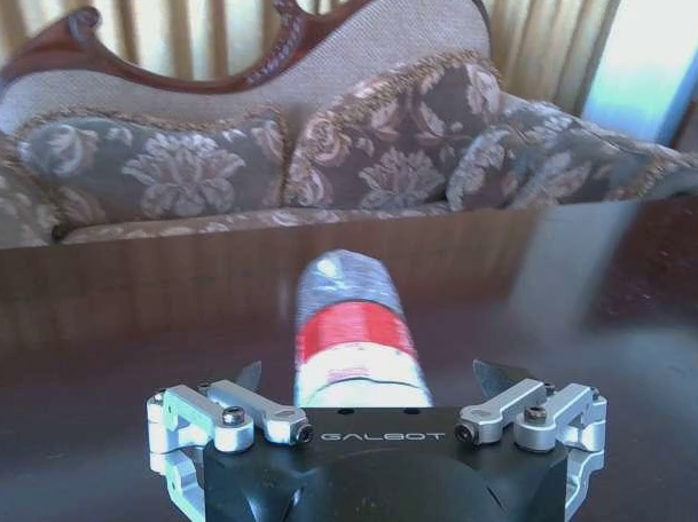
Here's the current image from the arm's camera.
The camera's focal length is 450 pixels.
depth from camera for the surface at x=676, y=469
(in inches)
9.8

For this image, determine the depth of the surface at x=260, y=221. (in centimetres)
125.4

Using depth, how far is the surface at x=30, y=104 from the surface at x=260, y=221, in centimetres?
69.1

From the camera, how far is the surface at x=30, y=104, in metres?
1.204

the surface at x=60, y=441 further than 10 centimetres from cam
Yes.

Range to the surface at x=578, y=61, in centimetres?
249.6

